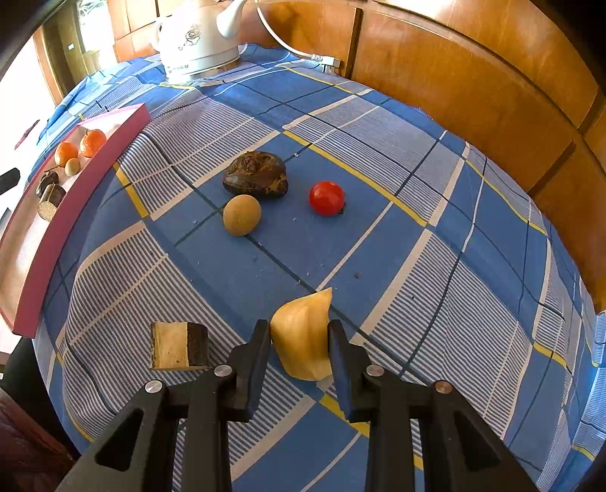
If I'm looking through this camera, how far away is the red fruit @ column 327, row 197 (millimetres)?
Depth: 159 mm.
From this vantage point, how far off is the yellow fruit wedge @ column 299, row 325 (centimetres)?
Looks like 10.6 cm.
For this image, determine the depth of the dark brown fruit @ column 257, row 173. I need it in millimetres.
Looks like 156 mm.
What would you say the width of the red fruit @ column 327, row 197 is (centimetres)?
I'd put it at 2.5 cm.
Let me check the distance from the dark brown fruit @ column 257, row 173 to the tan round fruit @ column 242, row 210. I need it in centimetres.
Just about 3.3 cm.
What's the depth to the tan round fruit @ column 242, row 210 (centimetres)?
I'd estimate 14.7 cm.
